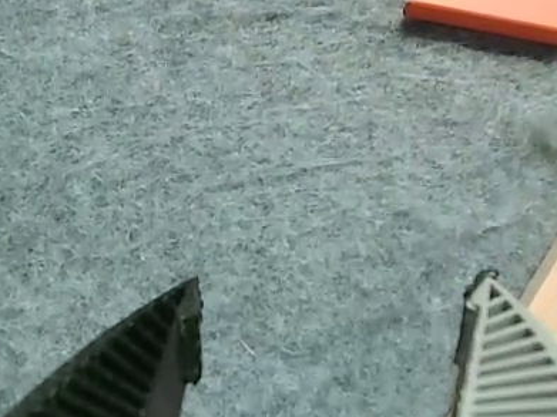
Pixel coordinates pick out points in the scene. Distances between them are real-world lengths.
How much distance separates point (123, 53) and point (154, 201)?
45 mm

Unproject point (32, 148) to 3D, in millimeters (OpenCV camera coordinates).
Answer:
(-70, -17, 178)

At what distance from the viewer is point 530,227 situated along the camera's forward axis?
18.0 centimetres

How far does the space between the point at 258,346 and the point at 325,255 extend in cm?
3.0

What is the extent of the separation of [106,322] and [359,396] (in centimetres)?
7.0

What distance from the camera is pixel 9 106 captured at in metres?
0.18

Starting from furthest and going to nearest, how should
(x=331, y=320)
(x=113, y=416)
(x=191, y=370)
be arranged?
(x=331, y=320) → (x=191, y=370) → (x=113, y=416)

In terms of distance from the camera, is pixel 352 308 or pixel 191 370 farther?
pixel 352 308

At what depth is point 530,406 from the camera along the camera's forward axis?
9.1cm

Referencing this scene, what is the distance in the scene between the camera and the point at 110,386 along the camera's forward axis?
0.10 metres

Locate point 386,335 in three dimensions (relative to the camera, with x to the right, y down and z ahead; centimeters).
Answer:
(2.9, 3.4, 17.3)

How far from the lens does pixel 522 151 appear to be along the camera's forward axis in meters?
0.18

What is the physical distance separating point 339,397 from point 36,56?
0.13 m

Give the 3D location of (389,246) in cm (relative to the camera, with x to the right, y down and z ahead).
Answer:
(3.0, 1.0, 17.7)

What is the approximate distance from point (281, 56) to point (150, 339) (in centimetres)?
10.1

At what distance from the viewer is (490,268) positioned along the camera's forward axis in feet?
0.58

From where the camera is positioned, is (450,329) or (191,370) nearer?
(191,370)

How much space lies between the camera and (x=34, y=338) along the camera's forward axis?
169mm

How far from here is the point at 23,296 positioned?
0.561ft

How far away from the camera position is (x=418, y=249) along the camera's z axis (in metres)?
0.18

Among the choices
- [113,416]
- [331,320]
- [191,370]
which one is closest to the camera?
[113,416]

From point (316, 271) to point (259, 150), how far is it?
1.46 inches
